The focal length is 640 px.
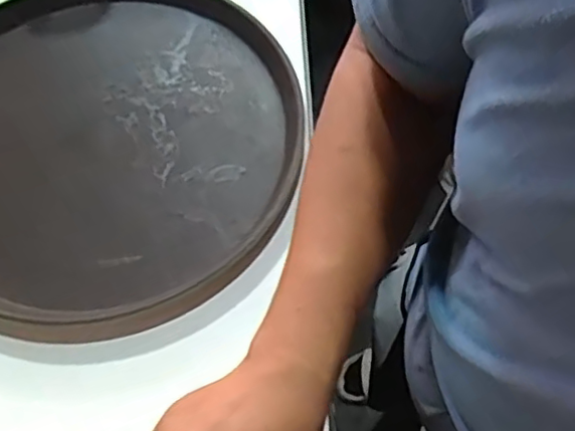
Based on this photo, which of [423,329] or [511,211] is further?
[423,329]

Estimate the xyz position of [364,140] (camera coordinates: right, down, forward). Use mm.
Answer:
(47, -43, 386)

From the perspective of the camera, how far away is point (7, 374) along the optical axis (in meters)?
0.494

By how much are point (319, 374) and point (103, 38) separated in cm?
42.2

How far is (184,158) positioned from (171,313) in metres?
0.142

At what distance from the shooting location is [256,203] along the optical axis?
1.733ft

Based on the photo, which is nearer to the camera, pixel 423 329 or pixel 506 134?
pixel 506 134

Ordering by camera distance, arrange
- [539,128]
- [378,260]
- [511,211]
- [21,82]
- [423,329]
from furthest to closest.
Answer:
[21,82] > [423,329] > [378,260] > [511,211] > [539,128]

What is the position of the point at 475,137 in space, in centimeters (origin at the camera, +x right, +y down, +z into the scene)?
(7.9, -3.1, 26.9)

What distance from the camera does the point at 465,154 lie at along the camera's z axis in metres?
0.283

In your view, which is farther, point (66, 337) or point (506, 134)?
point (66, 337)

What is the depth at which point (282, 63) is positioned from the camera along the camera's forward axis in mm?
597

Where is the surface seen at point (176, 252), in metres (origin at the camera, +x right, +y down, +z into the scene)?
(-0.088, 0.032, 0.518)

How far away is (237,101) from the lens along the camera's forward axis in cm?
58.2

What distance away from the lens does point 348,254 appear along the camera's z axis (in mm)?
366

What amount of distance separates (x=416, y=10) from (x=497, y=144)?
0.098m

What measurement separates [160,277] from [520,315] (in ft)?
1.012

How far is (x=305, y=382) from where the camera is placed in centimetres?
33.3

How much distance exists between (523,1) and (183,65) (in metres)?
0.431

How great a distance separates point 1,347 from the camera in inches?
19.35

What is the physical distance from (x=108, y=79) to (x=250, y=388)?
14.27 inches

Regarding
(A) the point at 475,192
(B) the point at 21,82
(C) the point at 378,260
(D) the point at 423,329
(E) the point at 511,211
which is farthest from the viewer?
(B) the point at 21,82

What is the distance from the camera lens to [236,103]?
0.582 meters
